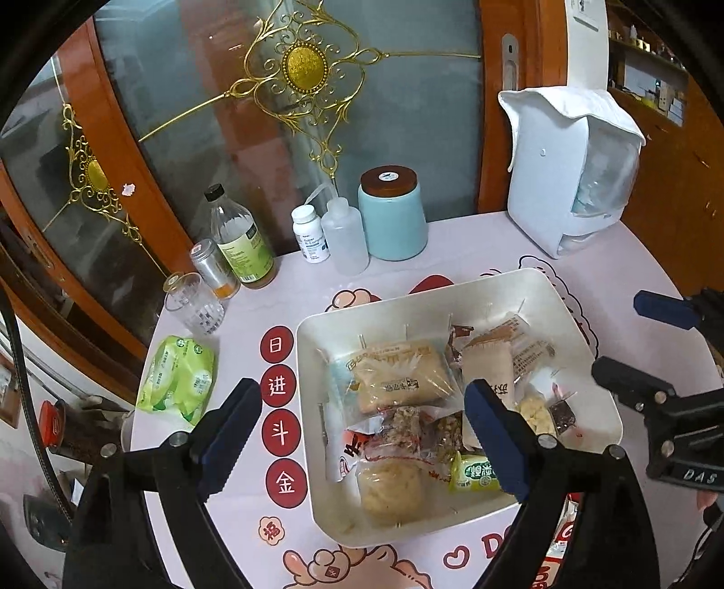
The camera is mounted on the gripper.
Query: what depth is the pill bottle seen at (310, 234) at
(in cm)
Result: ~43.6 cm.
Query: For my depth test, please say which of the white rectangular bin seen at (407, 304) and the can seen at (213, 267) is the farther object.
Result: The can.
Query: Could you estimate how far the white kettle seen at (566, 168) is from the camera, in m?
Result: ~0.278 m.
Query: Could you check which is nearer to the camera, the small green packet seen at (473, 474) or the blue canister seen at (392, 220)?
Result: The small green packet.
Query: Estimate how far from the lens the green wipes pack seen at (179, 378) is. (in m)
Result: ~0.340 m.
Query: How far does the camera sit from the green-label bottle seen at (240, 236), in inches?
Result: ~15.4 in.
